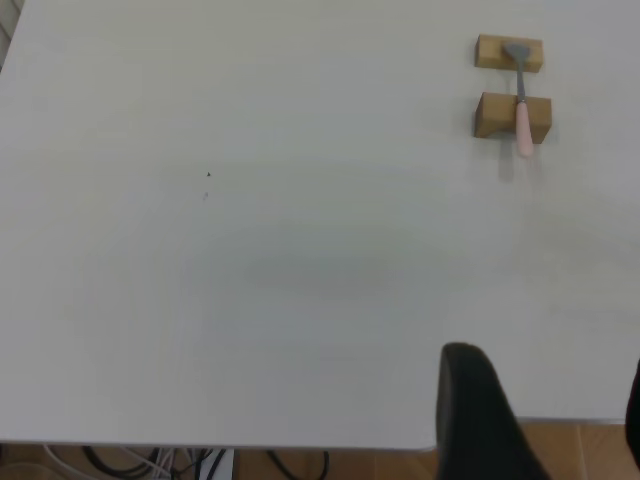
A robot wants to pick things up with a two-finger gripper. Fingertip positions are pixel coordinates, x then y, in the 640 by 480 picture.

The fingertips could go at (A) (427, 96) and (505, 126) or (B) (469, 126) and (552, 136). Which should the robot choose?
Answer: B

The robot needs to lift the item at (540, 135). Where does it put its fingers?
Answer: [[462, 121], [544, 152]]

